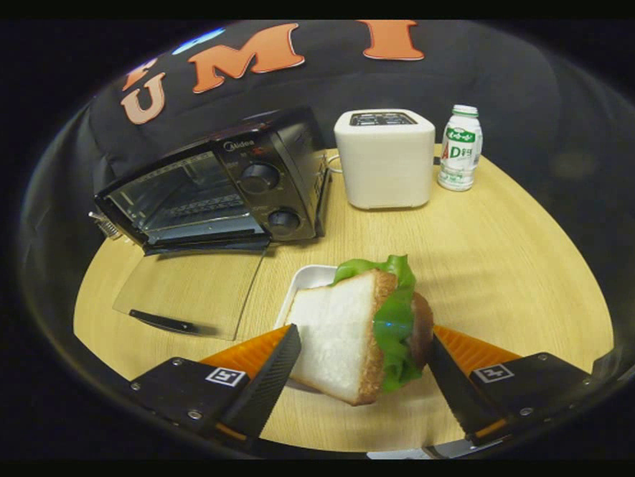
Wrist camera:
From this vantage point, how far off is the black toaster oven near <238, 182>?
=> 21.1cm.
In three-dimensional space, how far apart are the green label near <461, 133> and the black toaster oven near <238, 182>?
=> 29.2cm.
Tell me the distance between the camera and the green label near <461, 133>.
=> 25.1cm.
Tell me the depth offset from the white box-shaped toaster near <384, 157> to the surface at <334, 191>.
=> 12.4cm.
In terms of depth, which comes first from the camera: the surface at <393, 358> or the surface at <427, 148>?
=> The surface at <393, 358>.
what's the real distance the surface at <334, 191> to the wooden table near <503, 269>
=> 28.0cm.
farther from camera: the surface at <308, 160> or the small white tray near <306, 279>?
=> The surface at <308, 160>.
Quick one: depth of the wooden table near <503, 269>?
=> 20.7cm.
